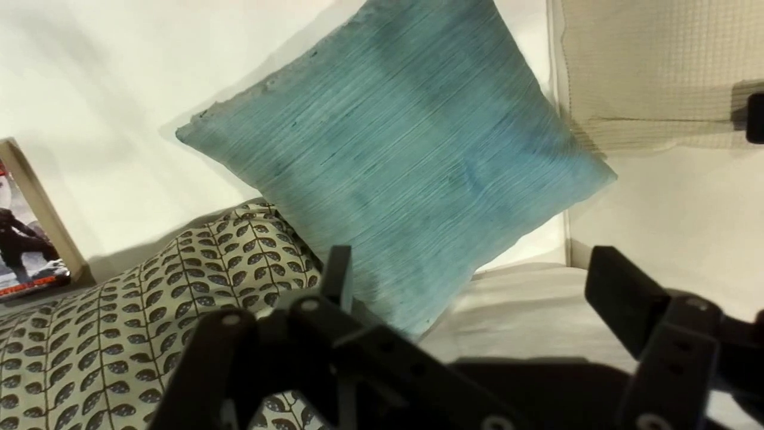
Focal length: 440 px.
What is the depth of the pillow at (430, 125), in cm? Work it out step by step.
Physical span: about 33.3 cm
Opposite edges: (298, 232), (520, 54)
Apparent span = sqrt((520 - 298)^2 + (232 - 54)^2) = 285 px
Depth = focal length * physical span / apparent span = 440 * 33.3 / 285 = 51.4 cm
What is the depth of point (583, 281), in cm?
69.1
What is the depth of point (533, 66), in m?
0.587
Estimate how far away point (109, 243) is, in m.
0.544
